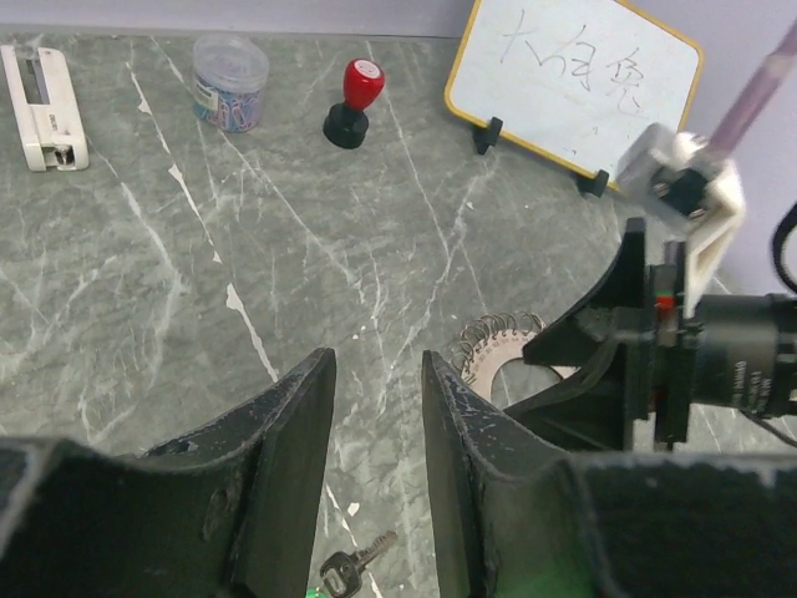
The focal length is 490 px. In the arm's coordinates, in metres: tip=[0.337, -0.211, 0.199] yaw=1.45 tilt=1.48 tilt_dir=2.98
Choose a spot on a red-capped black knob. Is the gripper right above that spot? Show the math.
Red-capped black knob: at (364, 80)
Going straight down, the gripper lands at: (282, 497)
Error right in the picture ≈ 0.008 m
Error up in the picture ≈ 0.322 m
Picture right, in the arm's axes = (cos(yaw), sin(yaw)) = (cos(1.45), sin(1.45)) = (0.121, 0.993)
Picture up, in the arm's axes = (-sin(yaw), cos(yaw)) = (-0.993, 0.121)
Move = error right × picture right + error up × picture up = 0.008 × (0.121, 0.993) + 0.322 × (-0.993, 0.121) = (-0.319, 0.047) m
Goal = tip + move = (0.337, -0.211) + (-0.319, 0.047) = (0.018, -0.164) m
Length of the move = √((-0.319)² + 0.047²) = 0.322 m
Lined up (within 0.02 m)? 0.322 ≥ 0.02, so no
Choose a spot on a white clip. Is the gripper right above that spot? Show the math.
White clip: at (47, 123)
Going straight down, the gripper lands at: (282, 497)
Error right in the picture ≈ -0.197 m
Error up in the picture ≈ 0.215 m
Picture right, in the arm's axes = (cos(yaw), sin(yaw)) = (cos(1.45), sin(1.45)) = (0.121, 0.993)
Picture up, in the arm's axes = (-sin(yaw), cos(yaw)) = (-0.993, 0.121)
Move = error right × picture right + error up × picture up = -0.197 × (0.121, 0.993) + 0.215 × (-0.993, 0.121) = (-0.237, -0.170) m
Goal = tip + move = (0.337, -0.211) + (-0.237, -0.170) = (0.100, -0.381) m
Length of the move = √((-0.237)² + (-0.170)²) = 0.292 m
Lined up (within 0.02 m)? 0.292 ≥ 0.02, so no
